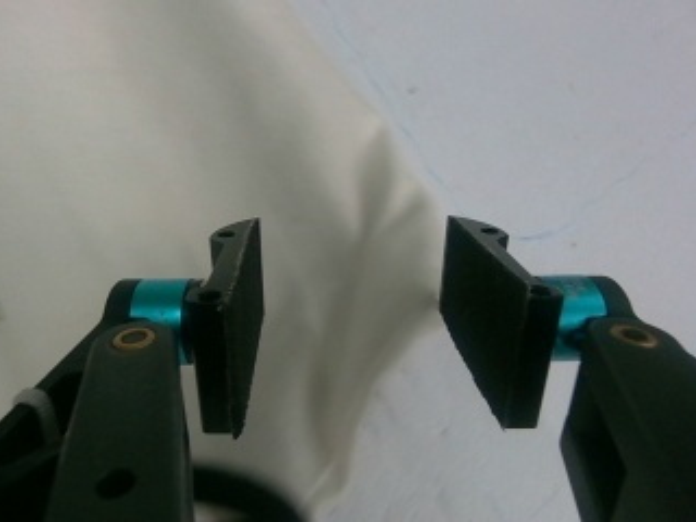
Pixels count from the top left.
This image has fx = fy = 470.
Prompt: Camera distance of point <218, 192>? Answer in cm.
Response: 15 cm

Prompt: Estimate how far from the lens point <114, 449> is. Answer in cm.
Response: 5 cm

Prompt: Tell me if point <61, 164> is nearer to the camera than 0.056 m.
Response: no

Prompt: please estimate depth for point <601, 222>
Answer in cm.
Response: 21 cm

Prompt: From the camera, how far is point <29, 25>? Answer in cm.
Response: 14 cm

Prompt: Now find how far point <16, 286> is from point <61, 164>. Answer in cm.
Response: 4 cm

